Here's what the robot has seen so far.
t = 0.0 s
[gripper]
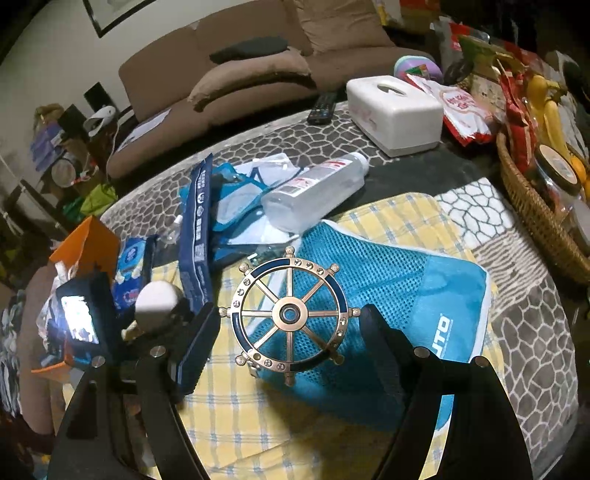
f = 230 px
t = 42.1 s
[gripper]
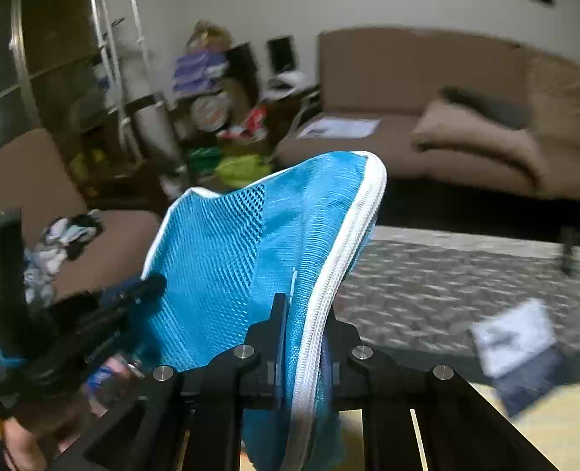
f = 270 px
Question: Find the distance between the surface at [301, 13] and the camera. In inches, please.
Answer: Roughly 48.7 inches

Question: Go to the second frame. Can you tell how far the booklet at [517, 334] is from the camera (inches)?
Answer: Roughly 10.6 inches

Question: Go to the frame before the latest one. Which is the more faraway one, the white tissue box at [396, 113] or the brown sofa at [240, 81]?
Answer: The brown sofa

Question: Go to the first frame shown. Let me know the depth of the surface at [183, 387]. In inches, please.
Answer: Roughly 2.4 inches

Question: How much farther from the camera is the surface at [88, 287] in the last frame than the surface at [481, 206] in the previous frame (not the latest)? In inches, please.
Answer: 13.1 inches

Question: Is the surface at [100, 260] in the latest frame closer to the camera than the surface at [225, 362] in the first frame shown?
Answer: No

